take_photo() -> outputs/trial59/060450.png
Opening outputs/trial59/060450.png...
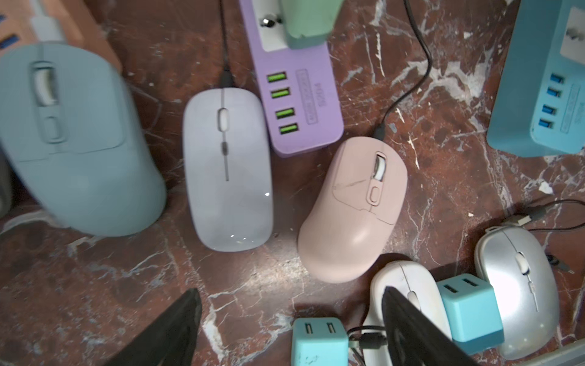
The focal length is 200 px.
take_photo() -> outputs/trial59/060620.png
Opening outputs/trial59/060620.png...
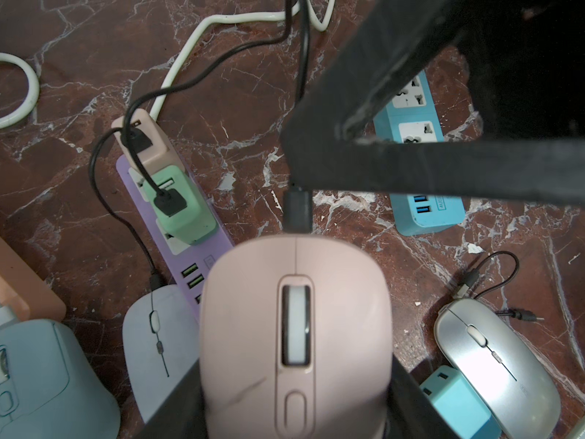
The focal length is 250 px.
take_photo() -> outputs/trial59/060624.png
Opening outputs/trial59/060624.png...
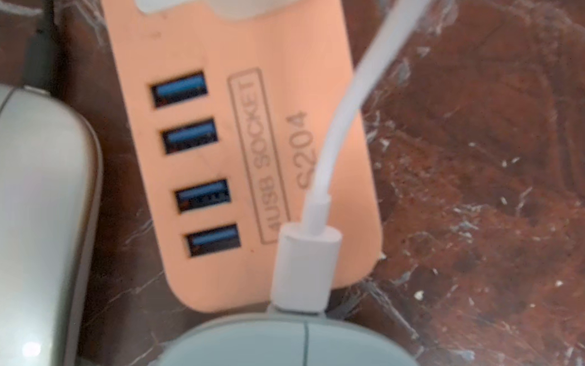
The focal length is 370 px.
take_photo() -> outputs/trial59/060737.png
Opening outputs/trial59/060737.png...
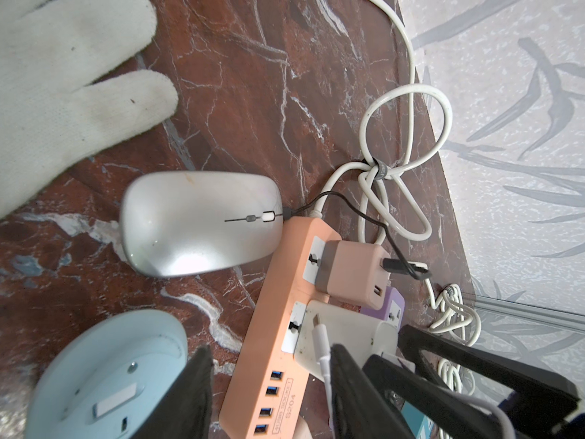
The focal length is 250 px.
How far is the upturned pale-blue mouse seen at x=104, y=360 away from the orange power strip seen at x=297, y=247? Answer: About 13 centimeters, straight-line.
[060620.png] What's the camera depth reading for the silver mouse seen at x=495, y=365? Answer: The camera is 19 centimeters from the silver mouse seen at x=495, y=365.
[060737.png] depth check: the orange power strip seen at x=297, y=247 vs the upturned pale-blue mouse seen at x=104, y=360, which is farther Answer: The orange power strip.
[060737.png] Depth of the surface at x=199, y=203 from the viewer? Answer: 13 centimeters.
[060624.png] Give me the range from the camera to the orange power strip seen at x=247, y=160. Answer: Close to 8 centimeters.
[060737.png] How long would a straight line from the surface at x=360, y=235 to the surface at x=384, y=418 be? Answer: That's roughly 24 centimeters.
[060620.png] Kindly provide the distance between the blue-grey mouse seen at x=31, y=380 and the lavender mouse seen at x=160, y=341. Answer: Just about 7 centimeters.
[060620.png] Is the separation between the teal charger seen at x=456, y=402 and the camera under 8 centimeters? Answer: no
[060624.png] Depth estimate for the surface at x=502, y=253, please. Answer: About 11 centimeters.
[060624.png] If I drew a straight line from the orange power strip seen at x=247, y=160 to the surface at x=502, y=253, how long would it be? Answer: 8 centimeters or so.
